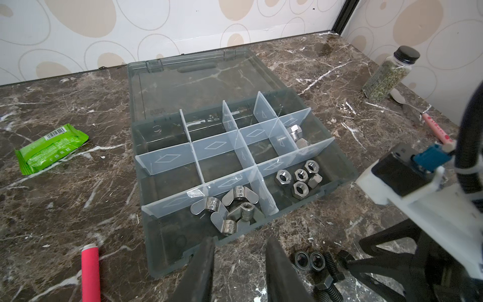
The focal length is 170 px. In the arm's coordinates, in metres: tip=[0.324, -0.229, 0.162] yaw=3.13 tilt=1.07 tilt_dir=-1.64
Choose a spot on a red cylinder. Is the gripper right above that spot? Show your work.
Red cylinder: at (91, 279)
Where the gripper would land: (224, 263)
Offset right in the image ≈ -0.149 m
Offset up in the image ≈ -0.016 m
Image right, in the arm's axes = (cos(yaw), sin(yaw)) = (cos(3.13), sin(3.13)) = (-1.000, 0.012)
Image up, in the arm's axes = (-sin(yaw), cos(yaw)) = (-0.012, -1.000)
Move = offset right × image right + offset up × image up = -0.149 × (-1.000, 0.012) + (-0.016) × (-0.012, -1.000) = (0.149, 0.014) m
Target = tip + move = (0.324, -0.229) + (0.149, 0.014) = (0.473, -0.215) m
Distance to move = √(0.149² + 0.014²) = 0.150 m
Lined up (within 0.02 m)? 0.150 ≥ 0.02, so no
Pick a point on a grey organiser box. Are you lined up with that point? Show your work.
Grey organiser box: at (213, 109)
Where the gripper would land: (224, 263)
Offset right in the image ≈ -0.031 m
Offset up in the image ≈ 0.212 m
Image right, in the arm's axes = (cos(yaw), sin(yaw)) = (cos(3.13), sin(3.13)) = (-1.000, 0.012)
Image up, in the arm's axes = (-sin(yaw), cos(yaw)) = (-0.012, -1.000)
Move = offset right × image right + offset up × image up = -0.031 × (-1.000, 0.012) + 0.212 × (-0.012, -1.000) = (0.028, -0.212) m
Target = tip + move = (0.324, -0.229) + (0.028, -0.212) = (0.352, -0.441) m
Distance to move = √(0.028² + (-0.212)²) = 0.214 m
Lined up (within 0.02 m)? 0.214 ≥ 0.02, so no
